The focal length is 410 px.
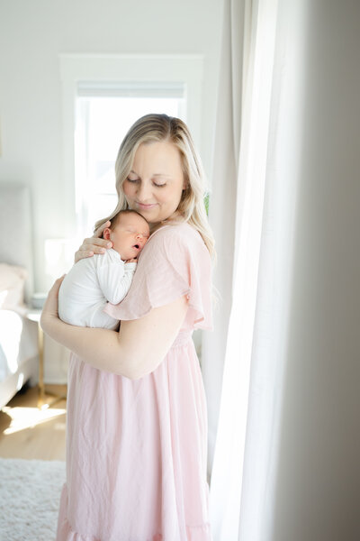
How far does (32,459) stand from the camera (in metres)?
2.34

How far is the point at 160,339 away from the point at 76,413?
0.35 metres

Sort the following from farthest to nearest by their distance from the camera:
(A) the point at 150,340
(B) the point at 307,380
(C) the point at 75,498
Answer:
1. (C) the point at 75,498
2. (A) the point at 150,340
3. (B) the point at 307,380

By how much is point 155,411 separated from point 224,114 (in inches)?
56.4

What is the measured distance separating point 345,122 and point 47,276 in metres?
3.09

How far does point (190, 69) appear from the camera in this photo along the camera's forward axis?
120 inches

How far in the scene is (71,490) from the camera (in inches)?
41.1

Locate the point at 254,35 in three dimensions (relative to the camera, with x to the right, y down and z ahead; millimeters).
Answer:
(267, -843, 1464)

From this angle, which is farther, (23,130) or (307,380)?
(23,130)

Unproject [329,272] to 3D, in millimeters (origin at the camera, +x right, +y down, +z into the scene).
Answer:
(212, 3, 575)

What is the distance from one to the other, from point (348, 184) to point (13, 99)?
324 cm

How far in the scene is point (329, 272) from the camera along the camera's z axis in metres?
0.57

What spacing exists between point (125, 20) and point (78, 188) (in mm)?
1289

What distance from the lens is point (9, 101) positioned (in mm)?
3141

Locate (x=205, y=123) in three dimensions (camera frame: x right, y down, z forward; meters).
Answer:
(0.20, -1.12, 3.12)

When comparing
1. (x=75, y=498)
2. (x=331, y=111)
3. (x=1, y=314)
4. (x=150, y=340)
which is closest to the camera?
(x=331, y=111)

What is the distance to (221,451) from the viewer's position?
1.68m

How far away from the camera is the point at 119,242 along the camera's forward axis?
1.03 m

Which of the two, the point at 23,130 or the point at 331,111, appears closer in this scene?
the point at 331,111

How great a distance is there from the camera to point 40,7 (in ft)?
9.93

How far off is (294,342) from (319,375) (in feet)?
0.34

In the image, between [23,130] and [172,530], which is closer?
[172,530]

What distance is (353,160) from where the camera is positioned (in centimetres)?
52
